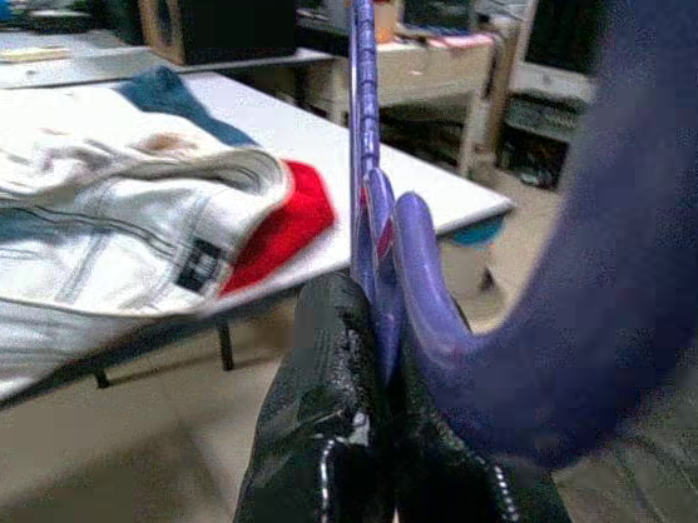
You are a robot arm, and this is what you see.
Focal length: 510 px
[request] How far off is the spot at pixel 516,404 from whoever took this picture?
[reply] The z-distance from the camera to the spot at pixel 516,404 is 2.2in.
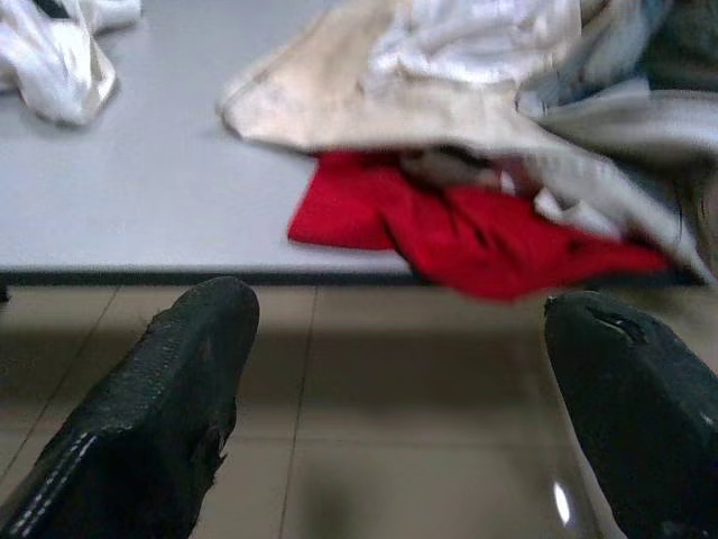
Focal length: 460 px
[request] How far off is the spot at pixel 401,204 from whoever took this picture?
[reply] The z-distance from the camera to the spot at pixel 401,204 is 9.5in.
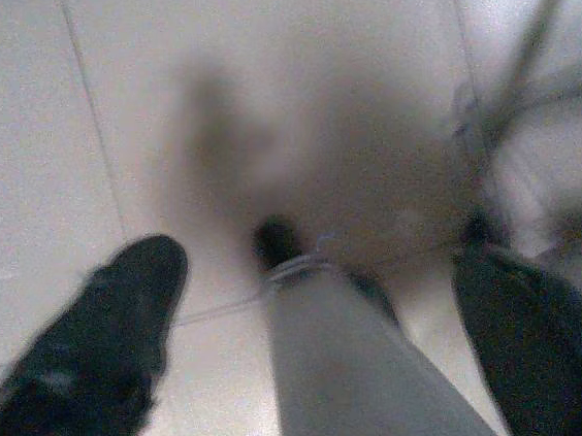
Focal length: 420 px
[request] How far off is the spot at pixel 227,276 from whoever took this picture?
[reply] The z-distance from the camera to the spot at pixel 227,276 is 23.6in.
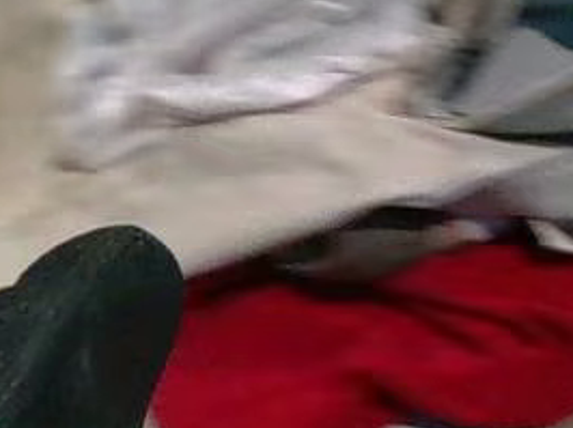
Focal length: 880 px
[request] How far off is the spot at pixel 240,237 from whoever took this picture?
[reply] The z-distance from the camera to the spot at pixel 240,237 is 11.9in.
